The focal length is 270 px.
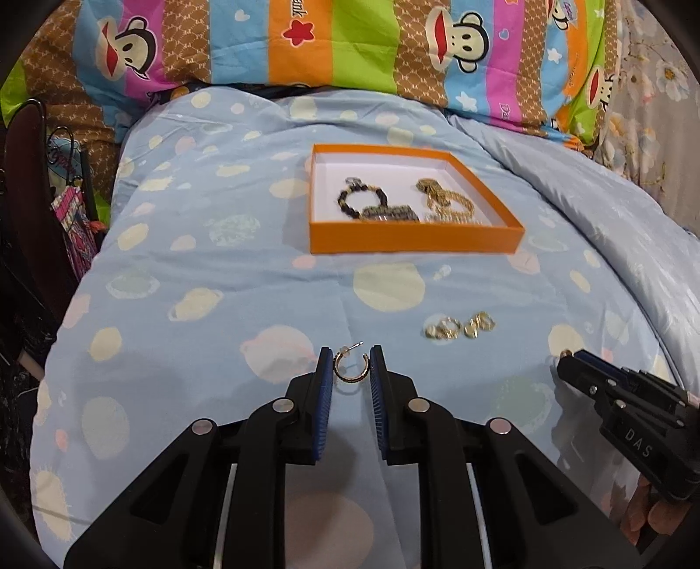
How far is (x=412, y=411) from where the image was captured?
0.07 meters

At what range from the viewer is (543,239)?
0.883ft

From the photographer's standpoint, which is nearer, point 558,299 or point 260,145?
point 558,299

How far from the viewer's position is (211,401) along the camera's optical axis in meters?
0.13

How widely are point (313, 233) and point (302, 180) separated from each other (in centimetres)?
14.0

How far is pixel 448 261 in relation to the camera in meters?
0.22

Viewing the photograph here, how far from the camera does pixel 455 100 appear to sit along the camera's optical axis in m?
0.53

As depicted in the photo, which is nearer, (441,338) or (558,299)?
(441,338)

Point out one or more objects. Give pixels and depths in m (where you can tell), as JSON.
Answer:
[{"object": "folded blue quilt", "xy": [590, 197]}, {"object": "thin gold hoop earring", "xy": [350, 367]}, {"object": "dark bead bracelet", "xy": [360, 199]}, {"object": "orange tray", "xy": [416, 238], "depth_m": 0.216}, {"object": "striped cartoon-monkey pillow", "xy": [306, 39]}]

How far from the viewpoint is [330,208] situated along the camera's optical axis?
0.889 feet

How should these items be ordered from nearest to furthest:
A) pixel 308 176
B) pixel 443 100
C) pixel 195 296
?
pixel 195 296, pixel 308 176, pixel 443 100

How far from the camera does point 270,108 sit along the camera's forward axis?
0.44 m

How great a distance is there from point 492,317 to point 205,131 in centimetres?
58.6

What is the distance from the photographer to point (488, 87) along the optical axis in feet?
1.70

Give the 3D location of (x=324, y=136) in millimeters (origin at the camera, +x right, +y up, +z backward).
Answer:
(-43, 251, -410)

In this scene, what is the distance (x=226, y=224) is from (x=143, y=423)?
199 mm

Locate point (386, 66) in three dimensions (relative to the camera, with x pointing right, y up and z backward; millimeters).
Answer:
(82, 490, -458)

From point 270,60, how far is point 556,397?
2.184 feet
